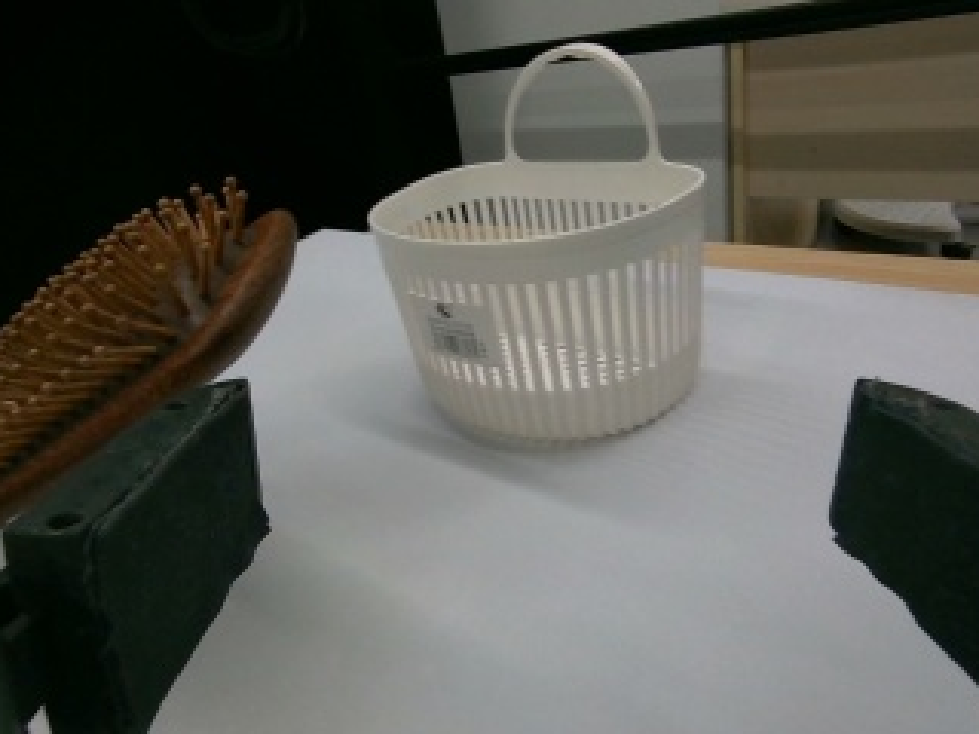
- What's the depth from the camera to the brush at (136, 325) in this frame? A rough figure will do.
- About 0.19 meters from the camera.
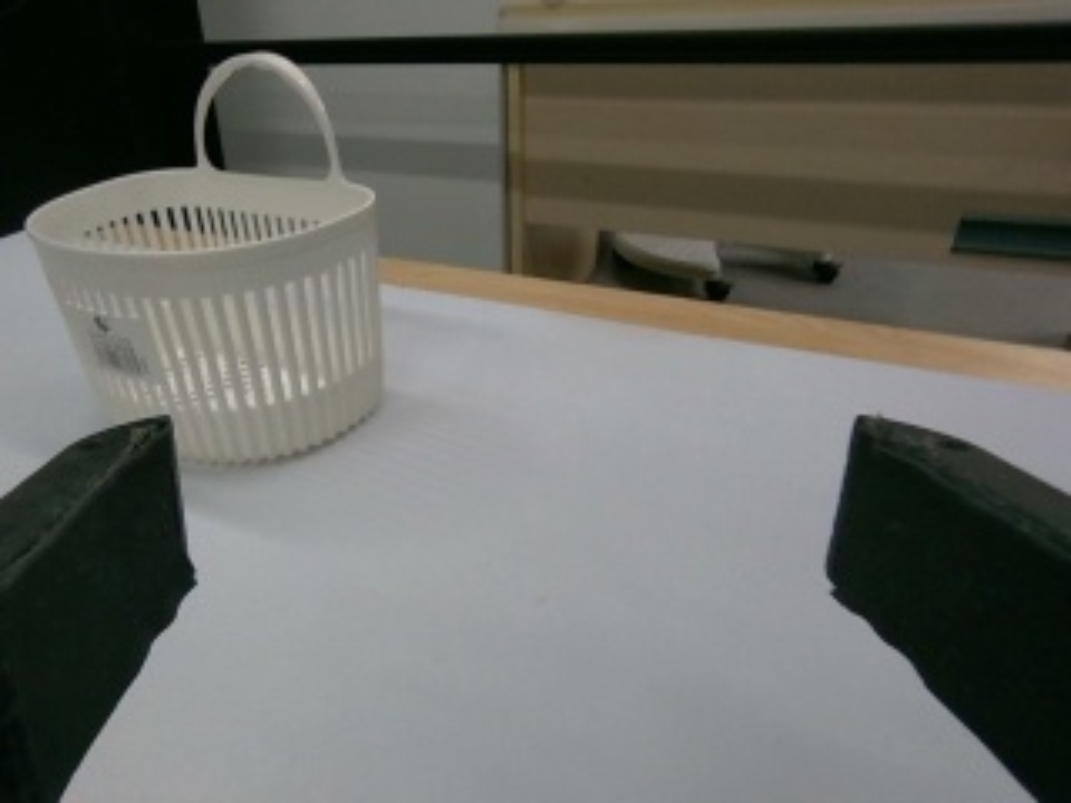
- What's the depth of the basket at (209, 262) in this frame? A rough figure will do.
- About 0.26 meters from the camera.
